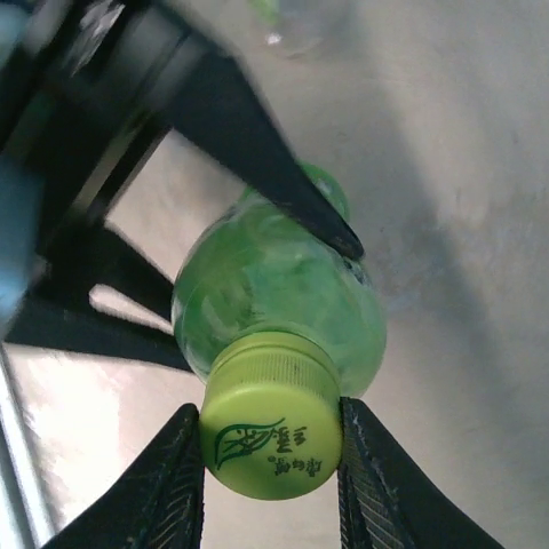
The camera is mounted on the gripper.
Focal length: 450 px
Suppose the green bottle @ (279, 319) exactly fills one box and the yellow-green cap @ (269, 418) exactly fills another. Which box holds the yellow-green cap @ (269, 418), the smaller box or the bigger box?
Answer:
The smaller box
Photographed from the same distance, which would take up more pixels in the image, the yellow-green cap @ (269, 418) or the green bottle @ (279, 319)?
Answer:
The green bottle
